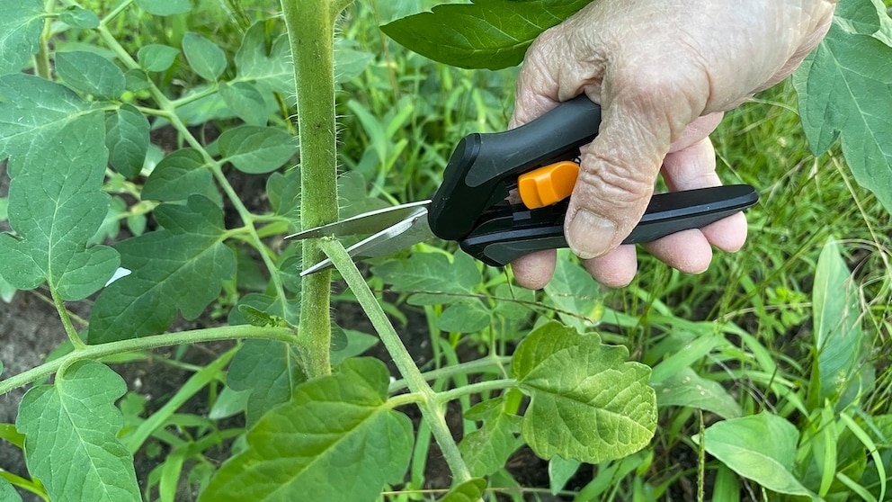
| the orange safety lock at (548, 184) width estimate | 0.013 metres |
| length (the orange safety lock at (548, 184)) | 0.021 metres |
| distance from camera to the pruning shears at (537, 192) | 0.307 metres |
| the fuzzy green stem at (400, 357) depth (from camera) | 0.265 metres |
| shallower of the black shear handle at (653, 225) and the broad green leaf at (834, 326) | the black shear handle |
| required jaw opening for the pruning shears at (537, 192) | 0.041 metres |
